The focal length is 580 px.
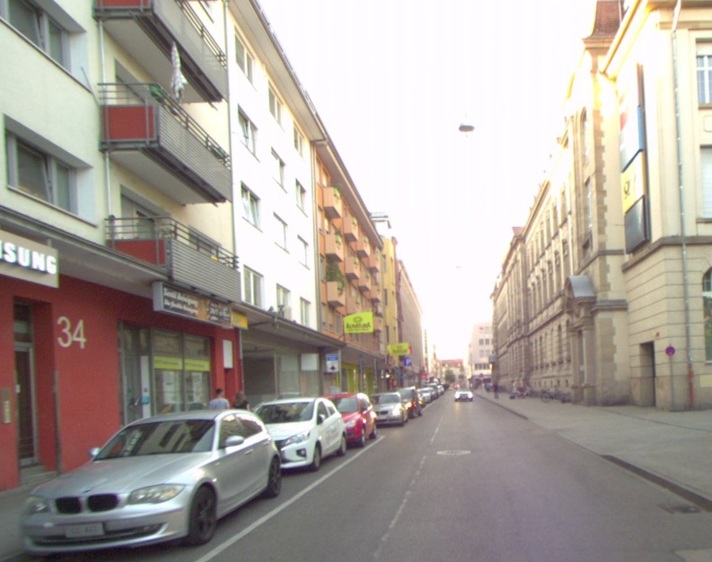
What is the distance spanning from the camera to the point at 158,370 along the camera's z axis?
1571 cm

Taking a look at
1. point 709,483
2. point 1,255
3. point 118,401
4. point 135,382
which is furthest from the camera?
point 135,382

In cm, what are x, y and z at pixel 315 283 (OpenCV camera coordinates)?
(-190, 33, 3273)

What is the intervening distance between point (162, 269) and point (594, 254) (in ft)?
76.3

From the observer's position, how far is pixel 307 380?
97.0 ft

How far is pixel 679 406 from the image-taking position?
2139 centimetres

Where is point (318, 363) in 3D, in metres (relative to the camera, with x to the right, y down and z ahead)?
(-1.62, 4.02, 28.47)

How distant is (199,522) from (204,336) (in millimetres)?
12251

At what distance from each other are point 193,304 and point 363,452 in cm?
548

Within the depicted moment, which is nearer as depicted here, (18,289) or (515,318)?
(18,289)

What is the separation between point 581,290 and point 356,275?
55.9ft

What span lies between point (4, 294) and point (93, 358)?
2.47 meters

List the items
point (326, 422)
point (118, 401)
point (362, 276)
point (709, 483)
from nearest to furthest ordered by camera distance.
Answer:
1. point (709, 483)
2. point (326, 422)
3. point (118, 401)
4. point (362, 276)

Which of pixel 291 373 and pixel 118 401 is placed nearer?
pixel 118 401

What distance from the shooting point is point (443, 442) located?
52.1ft

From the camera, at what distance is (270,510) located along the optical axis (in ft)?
28.1

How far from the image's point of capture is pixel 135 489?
6315 millimetres

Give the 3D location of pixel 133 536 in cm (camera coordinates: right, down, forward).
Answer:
(-205, 242, 563)

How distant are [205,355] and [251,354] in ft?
21.3

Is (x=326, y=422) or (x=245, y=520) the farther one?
(x=326, y=422)

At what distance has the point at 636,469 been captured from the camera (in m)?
9.09

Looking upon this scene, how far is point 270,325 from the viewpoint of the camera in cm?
2054

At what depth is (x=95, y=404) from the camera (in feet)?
42.2
